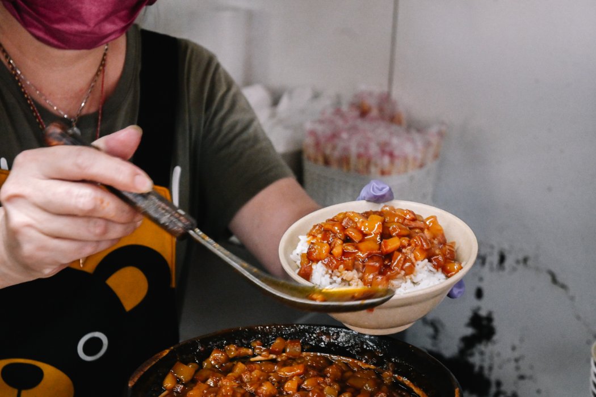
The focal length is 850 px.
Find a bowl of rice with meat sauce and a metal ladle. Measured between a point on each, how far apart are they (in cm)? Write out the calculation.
Bowl of rice with meat sauce: pixel (381, 257), depth: about 63.4 cm
Metal ladle: pixel (248, 271), depth: about 60.5 cm
Difference in the image plane: about 9.7 cm
Depth difference = 63.4 - 60.5 = 2.9 cm
Total distance = sqrt(difference in the image plane^2 + depth difference^2) = sqrt(9.7^2 + 2.9^2) = 10.1 cm
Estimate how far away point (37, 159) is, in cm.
55.7
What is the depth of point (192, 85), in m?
0.845
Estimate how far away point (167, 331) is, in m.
0.818
